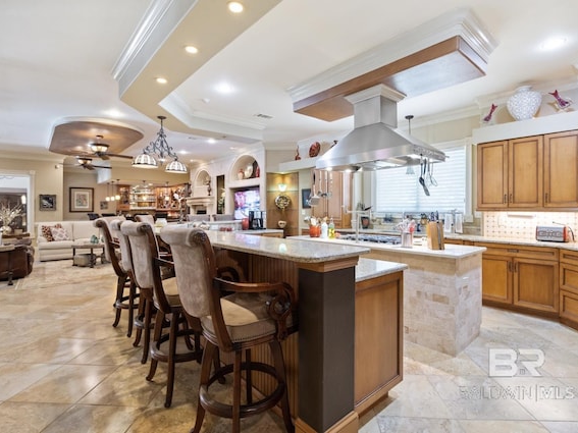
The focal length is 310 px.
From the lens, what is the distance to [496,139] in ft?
13.4

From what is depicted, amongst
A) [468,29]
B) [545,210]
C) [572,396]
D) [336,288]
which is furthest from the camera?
[545,210]

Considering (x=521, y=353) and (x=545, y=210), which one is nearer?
(x=521, y=353)

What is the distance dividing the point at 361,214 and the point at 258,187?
3.09 metres

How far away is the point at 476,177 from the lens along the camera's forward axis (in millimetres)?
4449

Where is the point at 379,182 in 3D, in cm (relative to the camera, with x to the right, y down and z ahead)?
(172, -64, 584)

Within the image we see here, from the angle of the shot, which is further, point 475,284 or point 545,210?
point 545,210

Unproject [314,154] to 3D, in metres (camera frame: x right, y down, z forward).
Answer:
(0.54, -1.31, 6.53)

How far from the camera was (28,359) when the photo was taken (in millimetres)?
2653

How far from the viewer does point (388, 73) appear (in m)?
3.00

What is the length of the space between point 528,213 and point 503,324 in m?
1.68

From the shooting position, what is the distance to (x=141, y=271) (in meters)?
2.12

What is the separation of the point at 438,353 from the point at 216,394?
6.29 feet

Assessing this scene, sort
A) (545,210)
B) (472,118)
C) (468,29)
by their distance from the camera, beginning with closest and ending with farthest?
(468,29)
(545,210)
(472,118)

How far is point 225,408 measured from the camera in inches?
61.6

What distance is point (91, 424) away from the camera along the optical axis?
6.01ft

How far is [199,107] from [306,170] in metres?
3.00

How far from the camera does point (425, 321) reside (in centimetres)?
283

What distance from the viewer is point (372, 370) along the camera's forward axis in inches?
75.8

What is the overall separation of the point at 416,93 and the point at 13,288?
658cm

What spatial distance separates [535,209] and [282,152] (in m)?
4.96

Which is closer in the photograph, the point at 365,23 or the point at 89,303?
the point at 365,23

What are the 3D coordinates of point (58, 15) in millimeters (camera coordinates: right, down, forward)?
(-1835, -1601, 2479)
